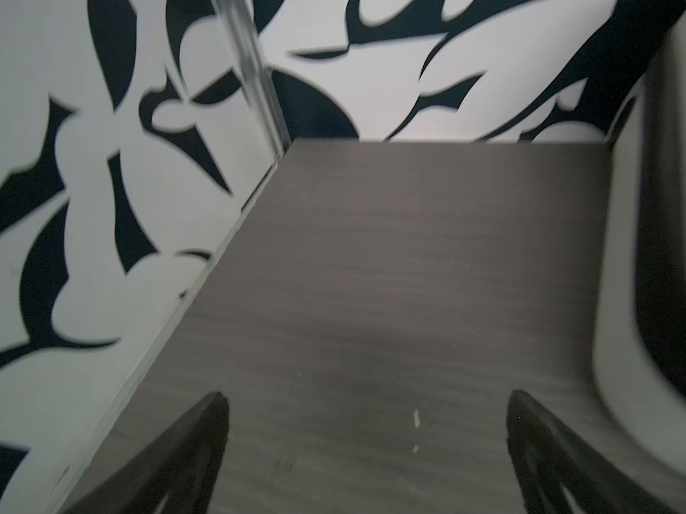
> If I'm looking through this camera, how far away is the surface at (427, 247)? Round it. Don't use digits.
thirty-two centimetres
> The surface at (528, 116) nearer to the lens than the surface at (76, 282)?
no
> What's the length of the vector from the surface at (80, 203) to the surface at (160, 453)? Round it. Don't use digits.
thirty centimetres
> Tell me how far into the scene the surface at (80, 203) sits, measured from the camera. Round it. Don't use digits.
twenty-eight centimetres
